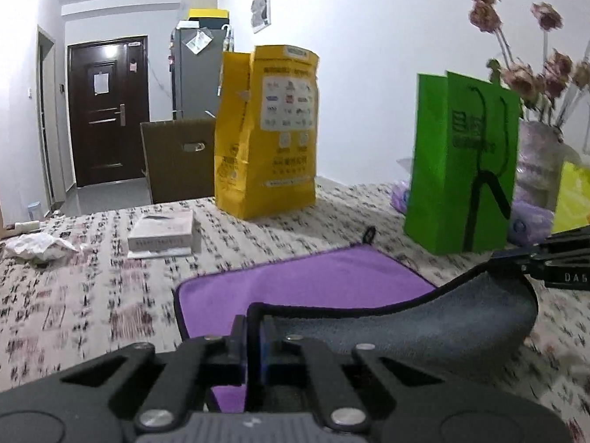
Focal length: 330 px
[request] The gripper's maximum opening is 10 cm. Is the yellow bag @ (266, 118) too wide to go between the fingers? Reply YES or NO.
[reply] YES.
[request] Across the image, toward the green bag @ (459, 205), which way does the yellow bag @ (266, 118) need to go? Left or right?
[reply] Right.
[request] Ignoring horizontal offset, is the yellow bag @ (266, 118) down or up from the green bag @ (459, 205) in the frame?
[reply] Up.
